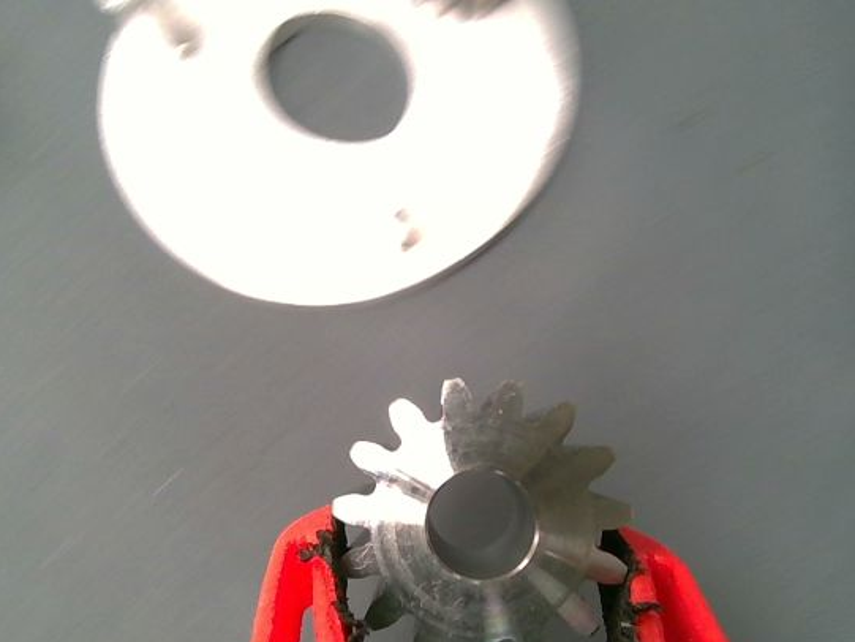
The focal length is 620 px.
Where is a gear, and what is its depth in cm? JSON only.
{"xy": [487, 593], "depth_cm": 7.7}
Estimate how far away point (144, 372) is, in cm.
17.3
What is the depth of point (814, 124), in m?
0.191
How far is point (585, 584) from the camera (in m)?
0.083
